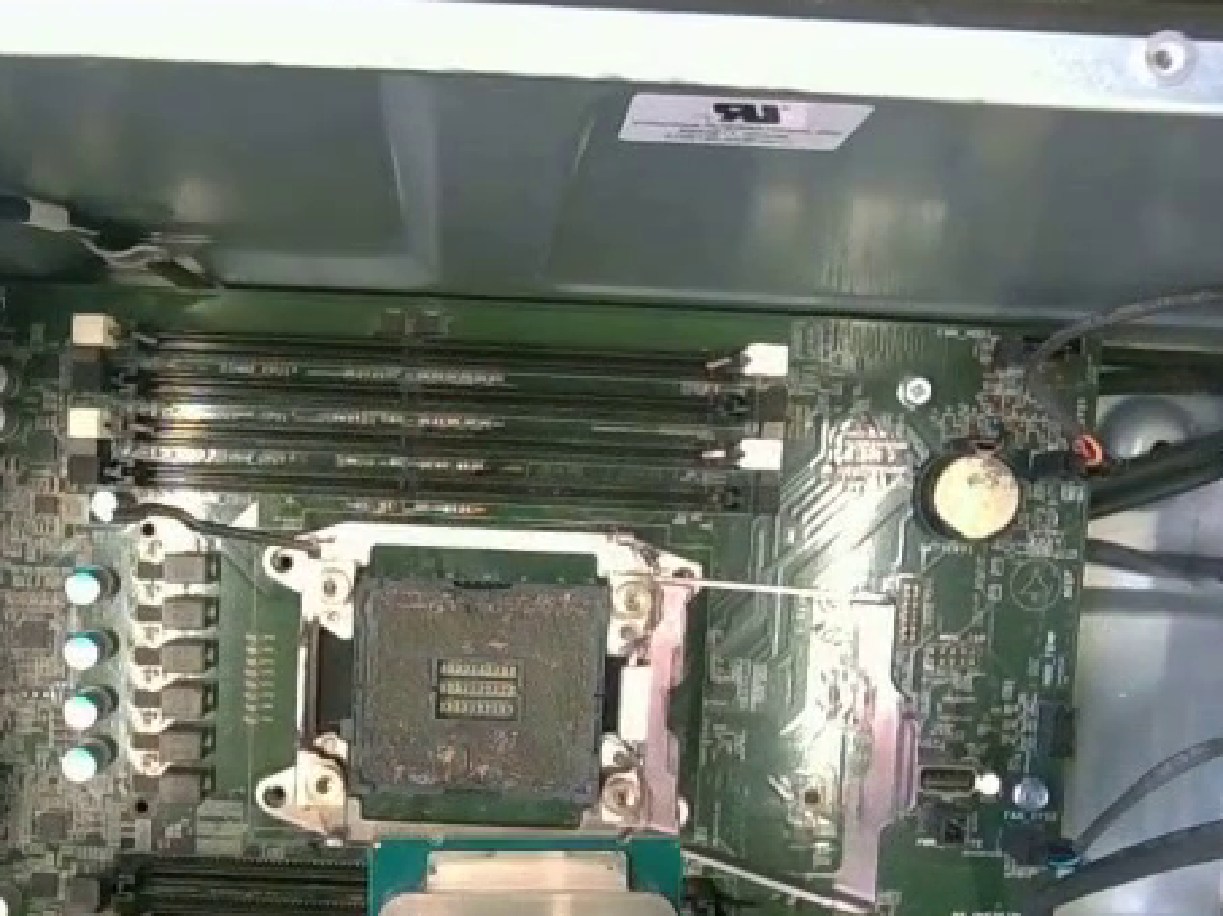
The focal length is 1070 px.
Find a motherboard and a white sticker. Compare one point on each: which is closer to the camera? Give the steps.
Motherboard: pixel (263, 587), depth ≈ 25.2 cm
White sticker: pixel (660, 120), depth ≈ 13.7 cm
Depths: 13.7 < 25.2
Closer to the camera: white sticker
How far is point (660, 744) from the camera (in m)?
0.243
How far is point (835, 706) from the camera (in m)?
0.256
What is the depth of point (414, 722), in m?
0.252
